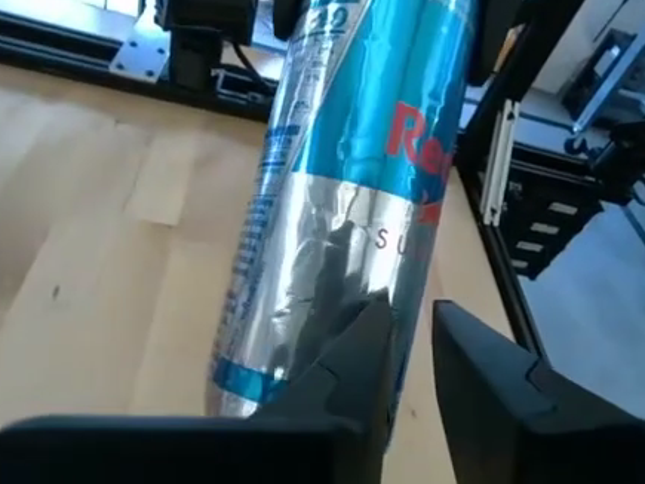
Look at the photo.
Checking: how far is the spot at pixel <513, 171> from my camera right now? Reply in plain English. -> 64.0 centimetres from the camera.
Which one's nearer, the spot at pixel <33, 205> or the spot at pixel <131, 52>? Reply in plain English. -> Should be the spot at pixel <33, 205>.
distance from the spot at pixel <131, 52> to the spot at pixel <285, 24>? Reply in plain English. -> That's roughly 49.4 centimetres.
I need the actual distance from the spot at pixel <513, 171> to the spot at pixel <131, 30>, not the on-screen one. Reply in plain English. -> About 52.1 centimetres apart.
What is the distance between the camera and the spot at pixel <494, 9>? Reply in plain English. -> Close to 13.4 centimetres.
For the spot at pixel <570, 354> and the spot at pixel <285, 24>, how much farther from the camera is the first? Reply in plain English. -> Around 144.4 centimetres, I think.
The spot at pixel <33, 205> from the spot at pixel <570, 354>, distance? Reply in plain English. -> It's about 165.4 centimetres.
